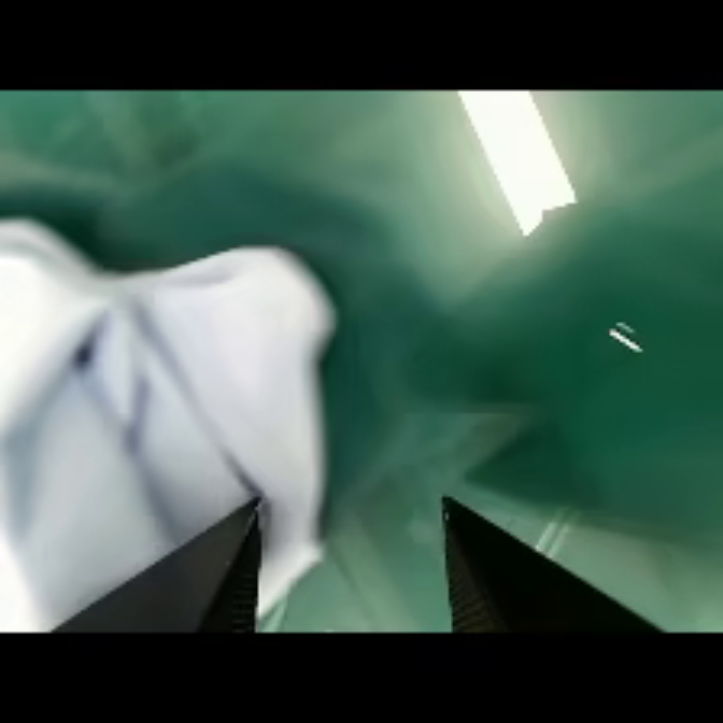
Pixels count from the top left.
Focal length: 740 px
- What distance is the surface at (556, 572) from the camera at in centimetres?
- 14.5 centimeters.
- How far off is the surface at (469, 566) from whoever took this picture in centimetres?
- 16.3 centimeters.
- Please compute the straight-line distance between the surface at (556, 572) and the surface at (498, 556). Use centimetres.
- 1.3 centimeters.
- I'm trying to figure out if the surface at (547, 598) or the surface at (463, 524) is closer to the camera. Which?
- The surface at (547, 598).
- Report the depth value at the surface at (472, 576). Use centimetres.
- 16.1 centimeters.
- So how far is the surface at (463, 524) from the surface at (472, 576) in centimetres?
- 1.7 centimeters.
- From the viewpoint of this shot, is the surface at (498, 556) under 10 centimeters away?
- No.
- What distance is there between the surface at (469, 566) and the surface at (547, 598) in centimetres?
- 2.9 centimeters.
